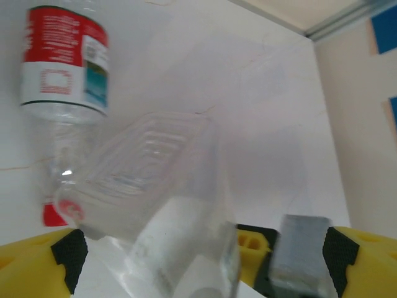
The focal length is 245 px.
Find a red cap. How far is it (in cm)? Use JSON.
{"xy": [53, 215], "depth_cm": 20.0}
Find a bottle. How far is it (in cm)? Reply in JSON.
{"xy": [61, 68], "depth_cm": 20.6}
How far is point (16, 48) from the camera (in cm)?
23.6
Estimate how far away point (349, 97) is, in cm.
64.7
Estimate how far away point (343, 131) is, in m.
0.66
